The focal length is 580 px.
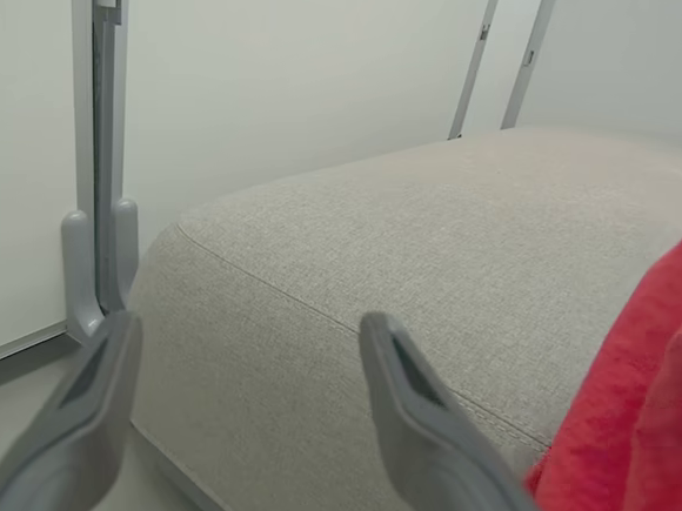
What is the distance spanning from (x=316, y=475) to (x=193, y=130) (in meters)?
0.569

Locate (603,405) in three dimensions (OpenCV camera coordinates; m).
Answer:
(0.106, 0.061, 0.242)

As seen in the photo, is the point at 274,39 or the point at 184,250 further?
the point at 274,39

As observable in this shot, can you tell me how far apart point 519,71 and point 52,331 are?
116.6 cm

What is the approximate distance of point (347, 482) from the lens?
15.29 inches

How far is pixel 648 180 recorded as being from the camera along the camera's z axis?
0.768m

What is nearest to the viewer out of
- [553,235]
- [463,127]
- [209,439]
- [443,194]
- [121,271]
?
[209,439]

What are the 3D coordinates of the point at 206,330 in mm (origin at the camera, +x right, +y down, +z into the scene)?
(-109, 61, 456)

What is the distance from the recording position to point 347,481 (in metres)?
0.388

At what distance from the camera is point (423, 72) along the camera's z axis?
1.296m

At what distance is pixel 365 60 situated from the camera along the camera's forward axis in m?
1.097

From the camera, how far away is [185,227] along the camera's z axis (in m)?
0.511

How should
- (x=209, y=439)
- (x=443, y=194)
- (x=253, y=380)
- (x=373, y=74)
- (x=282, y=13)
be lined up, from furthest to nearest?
(x=373, y=74) → (x=282, y=13) → (x=443, y=194) → (x=209, y=439) → (x=253, y=380)

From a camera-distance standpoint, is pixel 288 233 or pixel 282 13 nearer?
pixel 288 233

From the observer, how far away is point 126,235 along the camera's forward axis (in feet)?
2.561

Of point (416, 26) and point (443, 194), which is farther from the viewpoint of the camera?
point (416, 26)

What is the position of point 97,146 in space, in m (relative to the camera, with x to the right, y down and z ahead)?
(-0.311, -0.141, 0.709)

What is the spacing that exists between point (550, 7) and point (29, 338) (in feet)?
4.064

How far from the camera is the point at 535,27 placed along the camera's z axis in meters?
1.355

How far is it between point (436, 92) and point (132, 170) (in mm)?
841

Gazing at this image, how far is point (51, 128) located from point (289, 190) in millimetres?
301

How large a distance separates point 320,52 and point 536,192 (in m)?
0.495

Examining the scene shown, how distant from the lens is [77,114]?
0.655 metres
